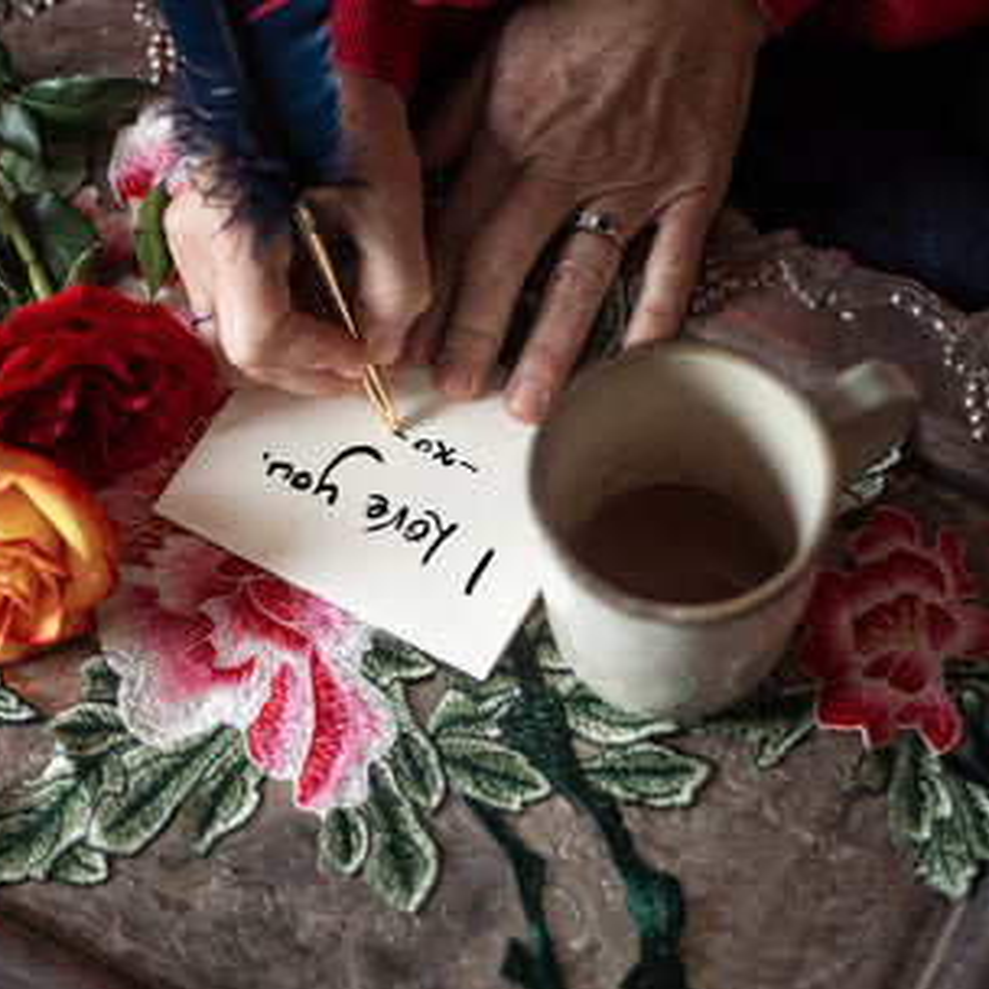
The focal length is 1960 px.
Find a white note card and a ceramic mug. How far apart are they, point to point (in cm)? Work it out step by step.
White note card: at (375, 509), depth ~ 56.7 cm
Ceramic mug: at (694, 515), depth ~ 51.8 cm
Offset in the image plane ~ 8.1 cm
Depth offset = 56.7 - 51.8 = 4.9 cm
Distance = sqrt(offset in the image plane**2 + depth offset**2) = sqrt(8.1**2 + 4.9**2) = 9.5 cm
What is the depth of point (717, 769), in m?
0.527
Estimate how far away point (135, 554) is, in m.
0.573
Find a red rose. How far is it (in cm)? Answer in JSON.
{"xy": [73, 382], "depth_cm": 53.8}
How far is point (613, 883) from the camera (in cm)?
51.8
